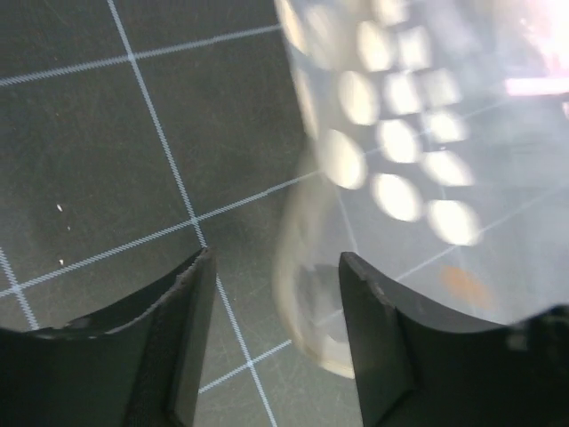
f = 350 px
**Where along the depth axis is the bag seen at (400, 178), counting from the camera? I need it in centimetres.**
Roughly 29.3 centimetres.

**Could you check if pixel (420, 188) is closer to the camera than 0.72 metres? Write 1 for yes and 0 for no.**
1

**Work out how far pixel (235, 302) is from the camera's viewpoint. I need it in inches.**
Maybe 9.5 inches.

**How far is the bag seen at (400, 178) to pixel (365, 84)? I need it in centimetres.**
Estimated: 8.2 centimetres.

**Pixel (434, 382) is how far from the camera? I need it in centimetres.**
It's roughly 6.1 centimetres from the lens.

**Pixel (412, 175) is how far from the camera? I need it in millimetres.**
About 298 millimetres from the camera.

